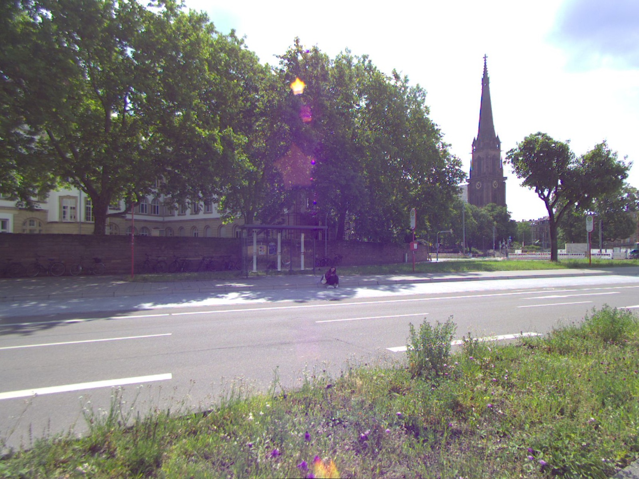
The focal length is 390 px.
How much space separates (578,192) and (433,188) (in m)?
13.9

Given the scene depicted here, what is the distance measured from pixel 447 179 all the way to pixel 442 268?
2559 centimetres

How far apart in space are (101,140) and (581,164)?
34.7 m

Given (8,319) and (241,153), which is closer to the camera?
(8,319)

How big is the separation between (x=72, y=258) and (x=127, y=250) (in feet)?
9.21

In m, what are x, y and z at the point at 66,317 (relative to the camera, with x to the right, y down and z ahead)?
(-6.28, 1.85, 9.69)

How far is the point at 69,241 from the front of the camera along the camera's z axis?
21.3m

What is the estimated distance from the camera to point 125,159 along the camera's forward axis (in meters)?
18.5

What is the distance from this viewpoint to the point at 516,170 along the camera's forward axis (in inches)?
1374

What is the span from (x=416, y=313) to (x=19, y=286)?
48.6 ft

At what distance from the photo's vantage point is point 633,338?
5.76 metres

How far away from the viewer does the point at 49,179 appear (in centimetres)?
2985

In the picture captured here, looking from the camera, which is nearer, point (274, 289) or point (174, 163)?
point (274, 289)

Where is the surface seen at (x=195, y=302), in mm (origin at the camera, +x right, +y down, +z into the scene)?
(-3942, 1920, 12438)

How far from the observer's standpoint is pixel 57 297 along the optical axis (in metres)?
13.2

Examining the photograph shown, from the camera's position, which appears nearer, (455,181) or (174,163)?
(174,163)

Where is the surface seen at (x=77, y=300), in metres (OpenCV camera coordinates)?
(-7.81, 1.90, 12.58)

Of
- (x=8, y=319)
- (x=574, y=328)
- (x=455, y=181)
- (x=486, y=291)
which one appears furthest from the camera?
(x=455, y=181)

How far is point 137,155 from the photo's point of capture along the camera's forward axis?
18155mm

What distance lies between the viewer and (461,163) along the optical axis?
4649 cm

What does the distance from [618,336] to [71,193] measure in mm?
52680

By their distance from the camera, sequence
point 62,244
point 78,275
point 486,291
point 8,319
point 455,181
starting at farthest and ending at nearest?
point 455,181 > point 62,244 > point 78,275 > point 486,291 > point 8,319

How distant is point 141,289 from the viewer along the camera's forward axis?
14.6m
